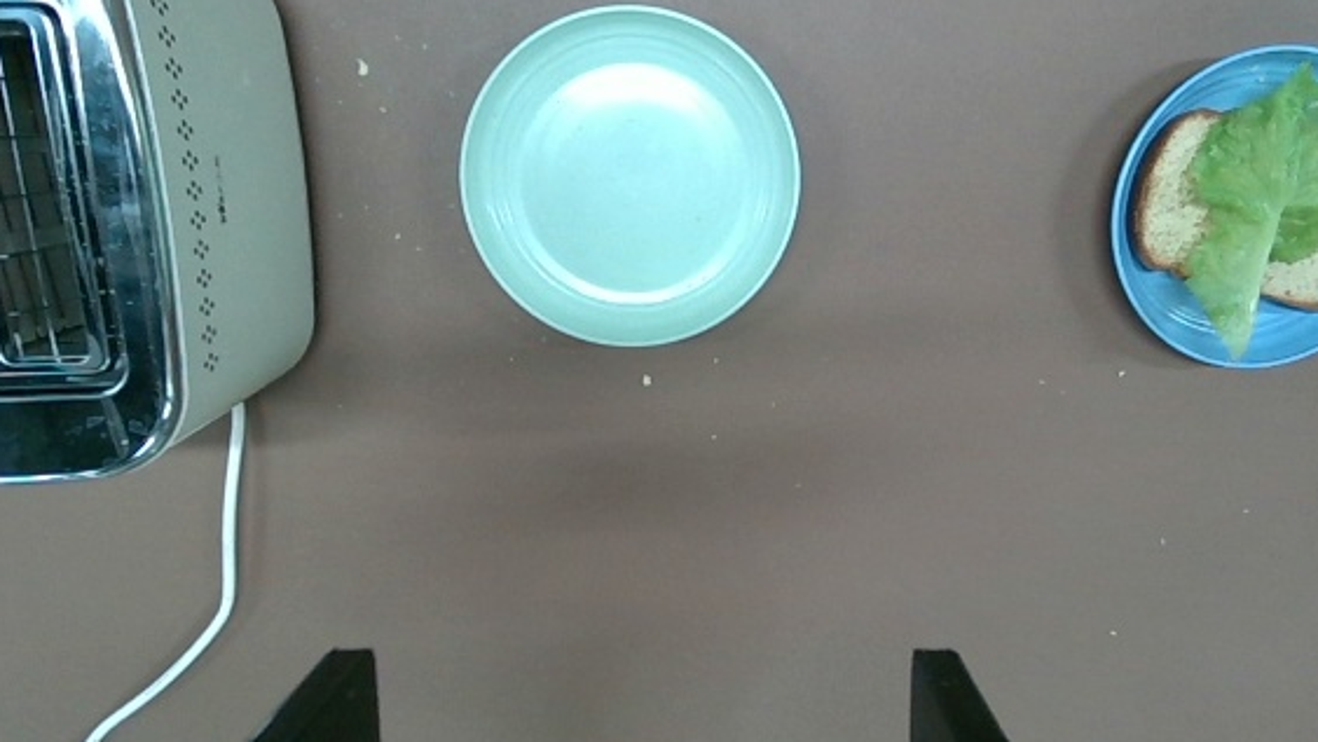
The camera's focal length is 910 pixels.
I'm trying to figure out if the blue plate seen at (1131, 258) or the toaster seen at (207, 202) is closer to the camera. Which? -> the toaster
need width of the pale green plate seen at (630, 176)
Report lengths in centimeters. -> 20 centimeters
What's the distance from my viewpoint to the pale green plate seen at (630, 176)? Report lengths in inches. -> 22 inches
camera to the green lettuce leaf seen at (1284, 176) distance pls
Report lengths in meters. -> 0.53 meters
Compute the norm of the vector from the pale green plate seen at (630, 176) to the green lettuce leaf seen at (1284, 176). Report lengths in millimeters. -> 384 millimeters
